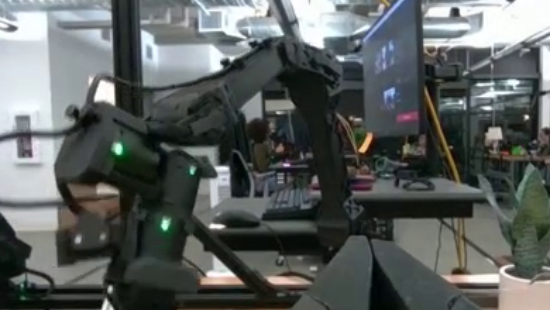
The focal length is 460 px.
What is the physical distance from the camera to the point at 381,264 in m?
0.088

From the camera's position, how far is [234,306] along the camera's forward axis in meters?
0.787

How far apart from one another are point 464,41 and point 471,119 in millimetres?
879

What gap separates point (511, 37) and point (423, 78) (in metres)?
4.505

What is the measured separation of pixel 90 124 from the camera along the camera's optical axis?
1.403 ft

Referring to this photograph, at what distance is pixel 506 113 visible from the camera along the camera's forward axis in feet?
16.483

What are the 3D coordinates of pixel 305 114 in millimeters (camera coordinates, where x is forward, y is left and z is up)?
(701, -48, 61)

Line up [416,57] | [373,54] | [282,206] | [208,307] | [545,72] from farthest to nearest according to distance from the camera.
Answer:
[545,72] > [373,54] > [282,206] > [416,57] > [208,307]

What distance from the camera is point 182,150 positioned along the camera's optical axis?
1.628 ft

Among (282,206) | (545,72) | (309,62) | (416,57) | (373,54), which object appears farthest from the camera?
(545,72)

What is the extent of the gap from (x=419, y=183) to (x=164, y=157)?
1003 mm

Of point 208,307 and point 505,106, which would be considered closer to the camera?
point 208,307

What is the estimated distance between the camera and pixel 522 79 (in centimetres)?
499.4

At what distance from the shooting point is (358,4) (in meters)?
4.580

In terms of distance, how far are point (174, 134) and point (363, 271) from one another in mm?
397

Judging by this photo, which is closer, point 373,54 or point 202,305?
point 202,305

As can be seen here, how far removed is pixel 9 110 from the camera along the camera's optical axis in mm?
5301

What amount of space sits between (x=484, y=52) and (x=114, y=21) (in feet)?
16.999

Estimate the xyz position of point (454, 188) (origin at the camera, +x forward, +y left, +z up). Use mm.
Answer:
(1216, -499, -91)

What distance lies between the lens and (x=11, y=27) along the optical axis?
5.248m

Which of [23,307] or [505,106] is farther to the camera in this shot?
[505,106]

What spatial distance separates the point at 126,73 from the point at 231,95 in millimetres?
343

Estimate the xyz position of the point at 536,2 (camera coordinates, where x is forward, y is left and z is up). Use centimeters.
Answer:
(466.6, -281.2, 165.3)
